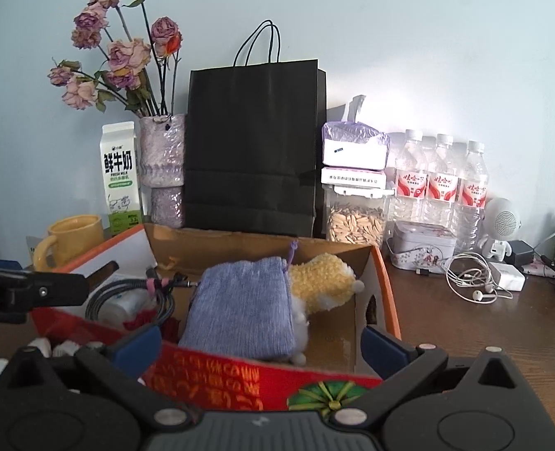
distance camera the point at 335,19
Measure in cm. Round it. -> 51 centimeters
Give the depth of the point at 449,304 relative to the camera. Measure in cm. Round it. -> 37 centimeters
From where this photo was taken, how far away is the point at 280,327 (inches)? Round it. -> 8 inches
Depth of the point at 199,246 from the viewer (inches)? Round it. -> 16 inches
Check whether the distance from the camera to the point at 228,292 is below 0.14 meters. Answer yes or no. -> no
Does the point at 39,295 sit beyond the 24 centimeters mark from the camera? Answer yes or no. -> no
